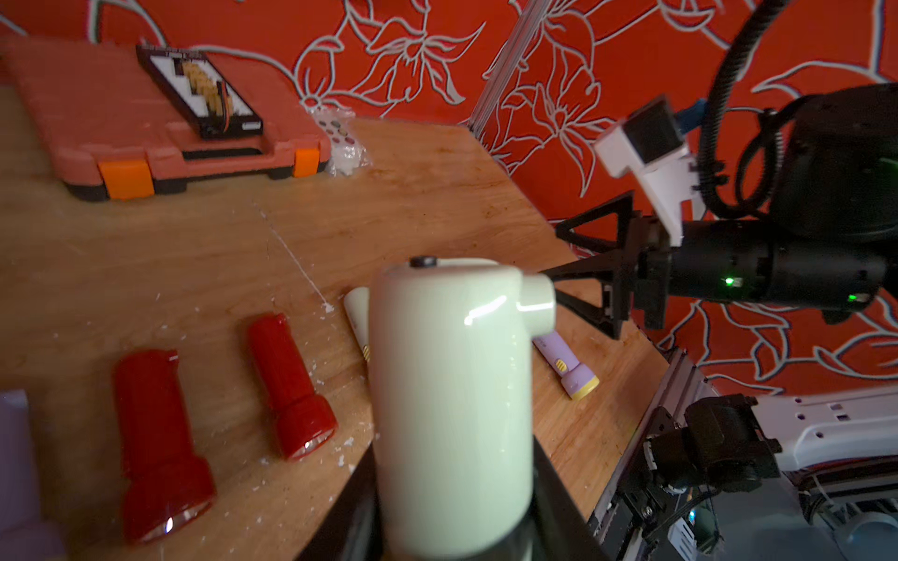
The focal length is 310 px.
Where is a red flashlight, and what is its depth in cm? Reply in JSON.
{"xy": [304, 415], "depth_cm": 26.1}
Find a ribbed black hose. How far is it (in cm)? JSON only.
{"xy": [709, 147], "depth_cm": 19.8}
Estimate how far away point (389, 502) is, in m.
0.07
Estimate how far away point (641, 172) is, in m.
0.22
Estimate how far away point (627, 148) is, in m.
0.22
